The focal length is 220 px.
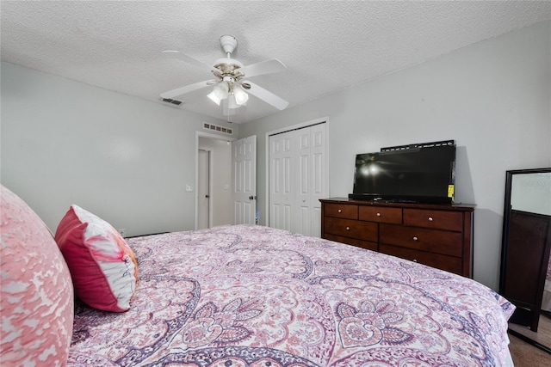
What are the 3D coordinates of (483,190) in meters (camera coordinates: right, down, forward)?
(1.98, 0.07, 2.10)

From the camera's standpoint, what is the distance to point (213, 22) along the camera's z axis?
1.84 meters

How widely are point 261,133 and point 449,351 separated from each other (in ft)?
13.5

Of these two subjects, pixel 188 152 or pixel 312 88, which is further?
pixel 188 152

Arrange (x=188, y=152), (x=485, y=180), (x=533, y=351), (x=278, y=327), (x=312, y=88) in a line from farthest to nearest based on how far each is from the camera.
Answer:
(x=188, y=152) → (x=312, y=88) → (x=485, y=180) → (x=533, y=351) → (x=278, y=327)

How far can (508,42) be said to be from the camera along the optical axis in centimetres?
199

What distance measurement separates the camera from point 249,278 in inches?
41.0

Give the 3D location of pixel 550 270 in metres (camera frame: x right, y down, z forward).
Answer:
(2.09, 0.66, 1.67)

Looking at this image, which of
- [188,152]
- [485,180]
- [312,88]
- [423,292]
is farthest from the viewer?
[188,152]

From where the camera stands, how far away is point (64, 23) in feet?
6.19

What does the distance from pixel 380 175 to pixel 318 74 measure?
146cm

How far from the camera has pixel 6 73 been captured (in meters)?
2.50

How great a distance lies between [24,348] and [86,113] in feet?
11.8

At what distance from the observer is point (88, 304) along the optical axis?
79cm

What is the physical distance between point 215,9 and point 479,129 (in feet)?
8.55

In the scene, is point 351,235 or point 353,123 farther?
point 353,123

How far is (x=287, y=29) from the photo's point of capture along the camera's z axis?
1940 mm

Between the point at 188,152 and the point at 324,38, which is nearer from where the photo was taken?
the point at 324,38

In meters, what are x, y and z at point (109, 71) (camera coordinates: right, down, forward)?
(-2.02, -1.36, 2.69)

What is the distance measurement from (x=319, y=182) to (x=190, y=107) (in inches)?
101

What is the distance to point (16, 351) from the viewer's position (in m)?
0.38

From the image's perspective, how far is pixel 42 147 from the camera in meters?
2.71

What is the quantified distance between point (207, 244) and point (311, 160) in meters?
2.36
